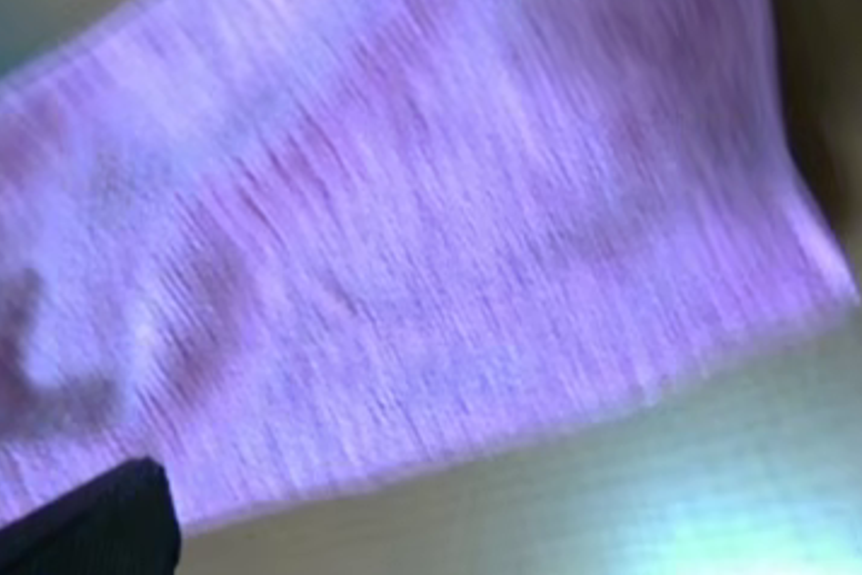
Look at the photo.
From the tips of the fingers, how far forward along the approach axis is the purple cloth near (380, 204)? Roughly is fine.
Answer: Along where the gripper points, the separation between its tips and the purple cloth is 0.13 m.
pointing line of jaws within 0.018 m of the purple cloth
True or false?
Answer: False
